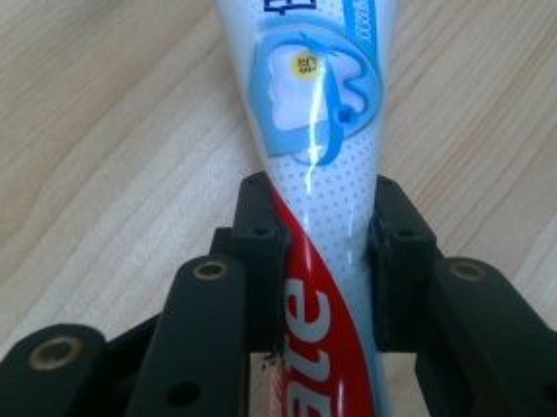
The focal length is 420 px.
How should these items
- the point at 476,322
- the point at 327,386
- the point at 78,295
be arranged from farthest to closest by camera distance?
1. the point at 78,295
2. the point at 327,386
3. the point at 476,322

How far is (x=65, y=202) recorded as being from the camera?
14.0cm

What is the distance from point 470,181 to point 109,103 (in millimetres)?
128

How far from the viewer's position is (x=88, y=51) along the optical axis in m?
0.150

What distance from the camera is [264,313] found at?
8.3 cm

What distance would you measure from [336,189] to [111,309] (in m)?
0.089

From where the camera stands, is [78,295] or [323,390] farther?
[78,295]

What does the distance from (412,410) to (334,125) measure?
98 millimetres

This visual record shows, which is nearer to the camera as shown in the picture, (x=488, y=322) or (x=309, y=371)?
(x=488, y=322)

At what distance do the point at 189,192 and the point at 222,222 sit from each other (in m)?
0.015

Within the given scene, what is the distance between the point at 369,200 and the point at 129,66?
4.14 inches

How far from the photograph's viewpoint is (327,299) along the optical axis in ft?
0.274

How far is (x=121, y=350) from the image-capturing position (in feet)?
0.224

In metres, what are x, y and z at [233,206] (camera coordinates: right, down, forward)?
(-0.015, -0.001, 0.142)

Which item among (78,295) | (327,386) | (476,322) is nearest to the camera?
(476,322)

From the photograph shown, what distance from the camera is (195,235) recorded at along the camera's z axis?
0.140 meters

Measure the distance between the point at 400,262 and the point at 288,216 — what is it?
2.4 cm

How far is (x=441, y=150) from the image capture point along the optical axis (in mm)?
147

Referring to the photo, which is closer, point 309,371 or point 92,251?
point 309,371

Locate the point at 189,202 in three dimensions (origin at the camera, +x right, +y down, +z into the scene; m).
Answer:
(-0.030, -0.002, 0.141)

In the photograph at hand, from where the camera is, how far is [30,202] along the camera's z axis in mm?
140

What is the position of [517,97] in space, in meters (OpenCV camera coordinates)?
(0.087, -0.040, 0.151)

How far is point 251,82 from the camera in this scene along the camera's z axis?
88 millimetres
